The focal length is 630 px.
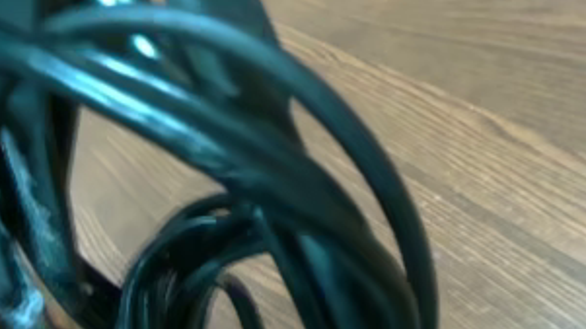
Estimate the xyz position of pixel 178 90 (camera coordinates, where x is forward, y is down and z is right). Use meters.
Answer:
(0.080, -0.009, -0.014)

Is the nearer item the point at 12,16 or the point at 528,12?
the point at 12,16

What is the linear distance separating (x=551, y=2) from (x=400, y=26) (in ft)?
0.46

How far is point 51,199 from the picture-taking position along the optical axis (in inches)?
3.87

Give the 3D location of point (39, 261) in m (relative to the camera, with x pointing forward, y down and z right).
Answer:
(0.098, 0.015, -0.039)

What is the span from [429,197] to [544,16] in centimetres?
20.3

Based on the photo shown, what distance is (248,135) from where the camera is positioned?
80mm

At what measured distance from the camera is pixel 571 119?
0.45 metres

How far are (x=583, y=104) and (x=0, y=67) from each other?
1.471 feet

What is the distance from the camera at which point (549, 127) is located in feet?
1.50

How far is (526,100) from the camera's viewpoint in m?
0.48

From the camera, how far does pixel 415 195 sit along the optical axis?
1.544 ft

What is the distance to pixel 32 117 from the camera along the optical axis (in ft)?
0.32

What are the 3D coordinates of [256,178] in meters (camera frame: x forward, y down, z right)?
(0.080, 0.002, -0.005)

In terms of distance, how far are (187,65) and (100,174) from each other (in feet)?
2.00

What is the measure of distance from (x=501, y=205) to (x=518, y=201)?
0.039 ft

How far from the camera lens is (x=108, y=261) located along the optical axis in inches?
22.44

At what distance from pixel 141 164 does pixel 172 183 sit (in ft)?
0.20

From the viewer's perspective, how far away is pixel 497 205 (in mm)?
435
